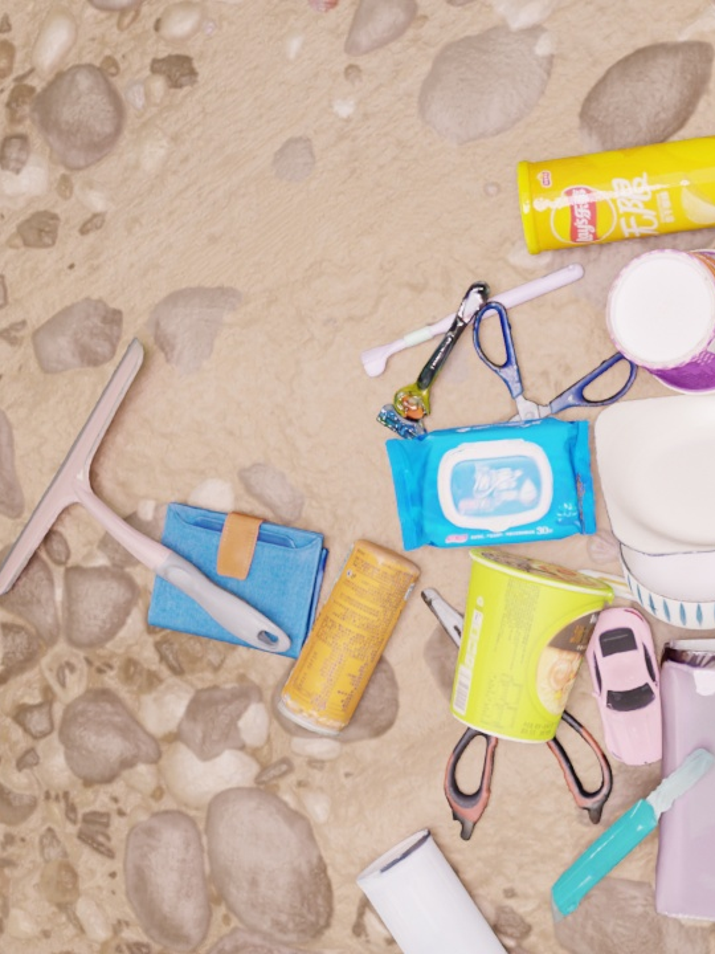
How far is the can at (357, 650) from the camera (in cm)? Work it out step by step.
Edge pixels: (390, 550), (305, 728)
Actual size across the view ≈ 15.4 cm
Size in pixels = √((390 - 305)² + (728 - 550)²) = 197 px
Focal length ≈ 1210 px
Distance from the camera = focal length · actual size / size in pixels = 1210 · 15.4 / 197 = 94.6 cm
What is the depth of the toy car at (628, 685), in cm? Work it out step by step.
Edge pixels: (615, 606), (634, 766)
Actual size across the view ≈ 12.3 cm
Size in pixels = √((634 - 615)² + (766 - 606)²) = 161 px
Distance from the camera = focal length · actual size / size in pixels = 1210 · 12.3 / 161 = 92.4 cm
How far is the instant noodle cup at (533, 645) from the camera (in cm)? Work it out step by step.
Edge pixels: (545, 562), (497, 738)
Actual size across the view ≈ 13.4 cm
Size in pixels = √((545 - 497)² + (738 - 562)²) = 182 px
Distance from the camera = focal length · actual size / size in pixels = 1210 · 13.4 / 182 = 89.1 cm
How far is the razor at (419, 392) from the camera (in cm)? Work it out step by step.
Edge pixels: (488, 286), (387, 428)
Actual size across the view ≈ 13.6 cm
Size in pixels = √((488 - 387)² + (428 - 286)²) = 174 px
Distance from the camera = focal length · actual size / size in pixels = 1210 · 13.6 / 174 = 94.6 cm
